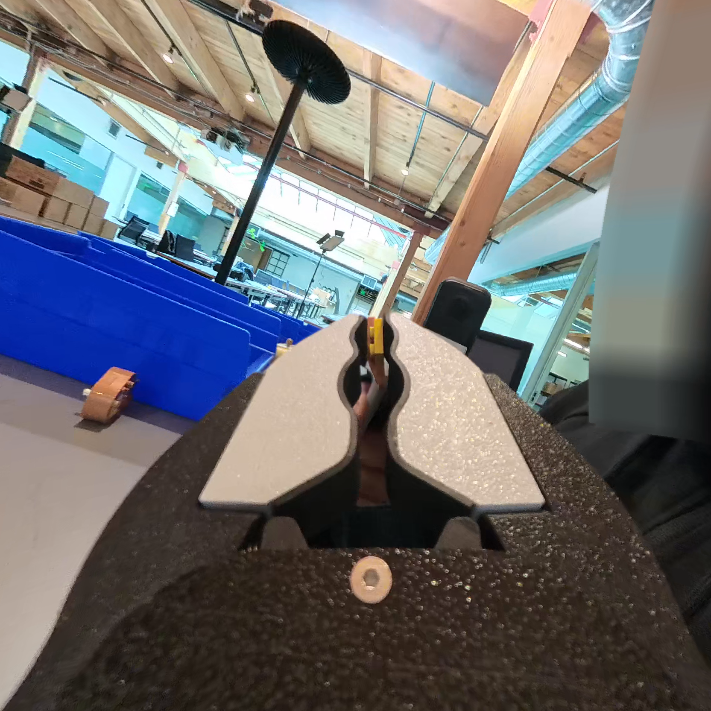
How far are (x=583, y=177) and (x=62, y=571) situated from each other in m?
4.59

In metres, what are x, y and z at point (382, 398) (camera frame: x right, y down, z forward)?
(0.015, 0.023, 0.186)

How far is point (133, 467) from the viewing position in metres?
0.25

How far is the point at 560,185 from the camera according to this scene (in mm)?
3836

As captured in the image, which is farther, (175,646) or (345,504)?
(345,504)

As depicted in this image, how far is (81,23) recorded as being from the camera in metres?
5.10

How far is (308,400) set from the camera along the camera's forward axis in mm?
86

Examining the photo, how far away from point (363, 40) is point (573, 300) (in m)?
2.49

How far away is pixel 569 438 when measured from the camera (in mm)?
295

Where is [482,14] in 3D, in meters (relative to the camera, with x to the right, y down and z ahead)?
(0.719, -1.913, 1.834)

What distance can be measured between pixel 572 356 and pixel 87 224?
5077 millimetres

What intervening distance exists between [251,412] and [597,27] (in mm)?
3129

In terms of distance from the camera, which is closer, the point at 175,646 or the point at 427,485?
the point at 175,646

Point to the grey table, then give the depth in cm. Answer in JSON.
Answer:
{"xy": [33, 490], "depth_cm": 19.9}

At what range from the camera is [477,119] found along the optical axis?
3.30 m

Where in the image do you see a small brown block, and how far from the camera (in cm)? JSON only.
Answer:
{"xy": [107, 394], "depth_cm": 27.1}

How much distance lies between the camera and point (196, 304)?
1.685 feet

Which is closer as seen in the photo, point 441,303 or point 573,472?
point 573,472

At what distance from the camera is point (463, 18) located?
1847mm
